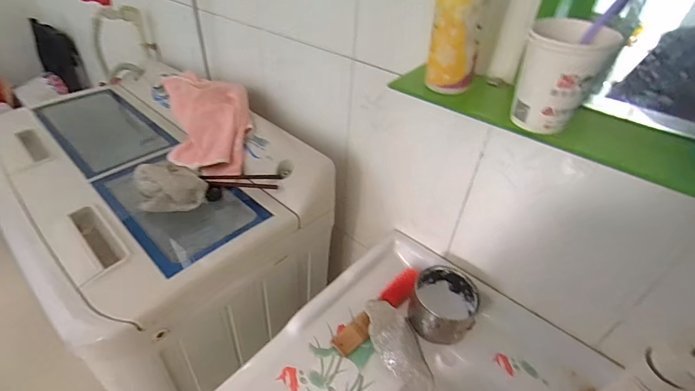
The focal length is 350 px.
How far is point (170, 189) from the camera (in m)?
0.555
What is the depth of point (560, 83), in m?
0.304
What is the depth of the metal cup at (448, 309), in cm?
57.3
